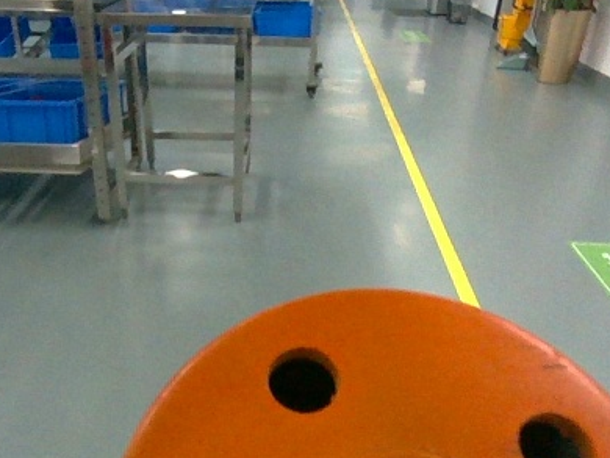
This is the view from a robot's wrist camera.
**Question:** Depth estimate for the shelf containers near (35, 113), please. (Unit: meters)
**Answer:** It's 2.167 meters away.

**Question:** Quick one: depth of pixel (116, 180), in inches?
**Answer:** The camera is 96.9 inches from pixel (116, 180).

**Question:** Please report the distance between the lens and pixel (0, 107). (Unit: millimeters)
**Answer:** Approximately 2153 millimeters.

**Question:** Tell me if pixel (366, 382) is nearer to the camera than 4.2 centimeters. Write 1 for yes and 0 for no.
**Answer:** 0

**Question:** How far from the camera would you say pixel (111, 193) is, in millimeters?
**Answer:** Looks like 2564 millimeters.

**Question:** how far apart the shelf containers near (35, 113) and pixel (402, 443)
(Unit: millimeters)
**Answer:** Best guess: 2340 millimeters.

